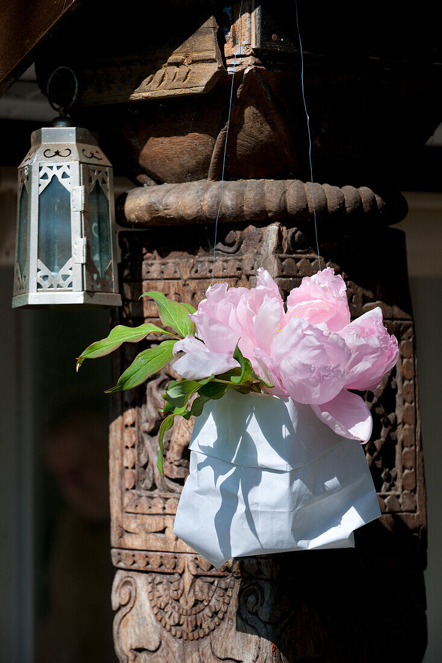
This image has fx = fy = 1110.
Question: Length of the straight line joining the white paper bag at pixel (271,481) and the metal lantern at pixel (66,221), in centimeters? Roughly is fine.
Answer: About 38 centimeters.

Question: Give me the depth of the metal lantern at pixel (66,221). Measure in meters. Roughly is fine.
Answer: About 1.22 meters.

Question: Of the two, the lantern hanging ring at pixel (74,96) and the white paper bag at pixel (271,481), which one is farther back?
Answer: The lantern hanging ring.

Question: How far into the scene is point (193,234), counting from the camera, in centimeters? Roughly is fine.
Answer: About 129 centimeters.

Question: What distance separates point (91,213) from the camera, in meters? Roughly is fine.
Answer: About 1.24 meters.

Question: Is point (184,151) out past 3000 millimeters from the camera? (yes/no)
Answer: No.

